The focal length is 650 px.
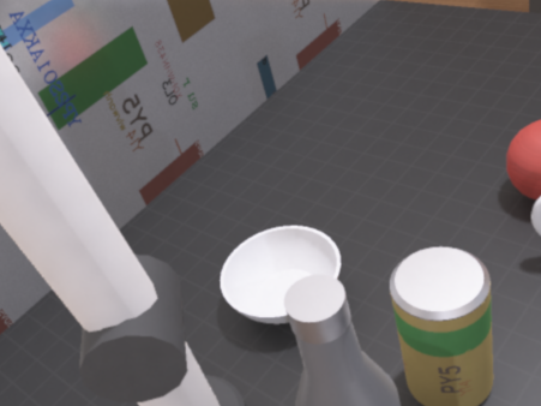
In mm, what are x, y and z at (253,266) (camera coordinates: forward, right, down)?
(651, -17, 63)

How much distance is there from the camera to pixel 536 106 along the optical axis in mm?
757

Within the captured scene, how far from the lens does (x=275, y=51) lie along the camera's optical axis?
0.902 metres

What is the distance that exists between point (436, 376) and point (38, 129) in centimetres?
31.8

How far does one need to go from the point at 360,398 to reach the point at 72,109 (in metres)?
0.474

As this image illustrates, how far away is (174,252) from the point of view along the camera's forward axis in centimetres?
72.0

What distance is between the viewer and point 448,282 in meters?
0.441

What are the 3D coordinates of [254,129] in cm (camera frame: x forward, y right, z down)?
(86.7, -2.1, -9.7)

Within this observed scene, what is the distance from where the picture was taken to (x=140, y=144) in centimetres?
76.8

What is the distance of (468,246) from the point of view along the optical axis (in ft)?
2.046

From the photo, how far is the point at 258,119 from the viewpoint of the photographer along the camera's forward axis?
882 millimetres

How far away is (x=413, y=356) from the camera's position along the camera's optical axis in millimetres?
468

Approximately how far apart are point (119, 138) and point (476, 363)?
0.462m
